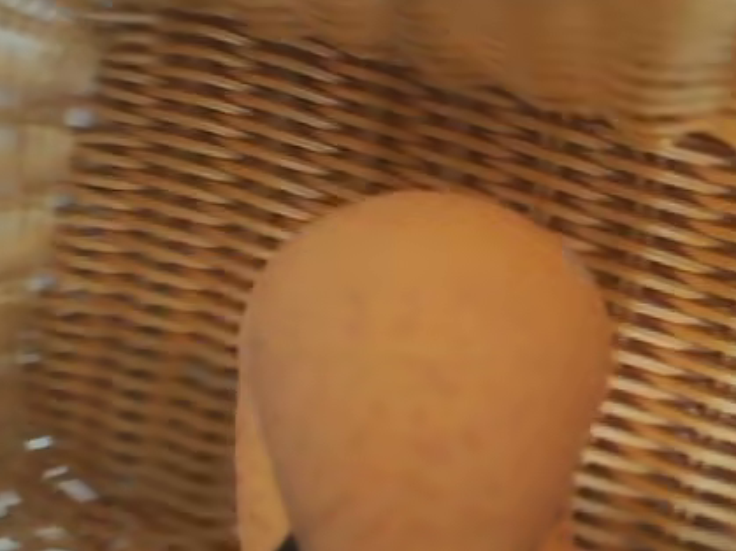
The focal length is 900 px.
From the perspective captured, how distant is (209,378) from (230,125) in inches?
2.37

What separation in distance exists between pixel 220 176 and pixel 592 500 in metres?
0.111

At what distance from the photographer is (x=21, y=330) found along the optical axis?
230 millimetres

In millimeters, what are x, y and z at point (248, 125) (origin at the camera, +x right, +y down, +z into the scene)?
(-27, -35, 207)

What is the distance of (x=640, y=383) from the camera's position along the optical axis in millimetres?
180

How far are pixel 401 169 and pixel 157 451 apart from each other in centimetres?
9.2

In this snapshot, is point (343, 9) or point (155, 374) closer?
point (343, 9)

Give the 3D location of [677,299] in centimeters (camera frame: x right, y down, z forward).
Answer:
(6.2, 0.5, 17.7)

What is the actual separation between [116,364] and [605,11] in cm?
14.4

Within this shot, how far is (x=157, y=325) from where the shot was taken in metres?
0.218

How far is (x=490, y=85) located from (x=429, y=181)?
24 millimetres

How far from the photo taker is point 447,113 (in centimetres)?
19.2

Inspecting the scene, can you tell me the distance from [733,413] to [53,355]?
162 millimetres

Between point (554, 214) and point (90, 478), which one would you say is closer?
point (554, 214)

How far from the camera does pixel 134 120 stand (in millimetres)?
217

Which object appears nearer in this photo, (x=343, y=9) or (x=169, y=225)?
(x=343, y=9)

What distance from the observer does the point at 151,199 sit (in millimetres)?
217

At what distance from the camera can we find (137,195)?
218 millimetres

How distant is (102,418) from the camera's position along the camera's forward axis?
0.225 metres

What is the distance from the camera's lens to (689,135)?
17.2 cm

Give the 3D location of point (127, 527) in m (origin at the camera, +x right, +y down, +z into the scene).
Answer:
(-0.059, 0.062, 0.221)
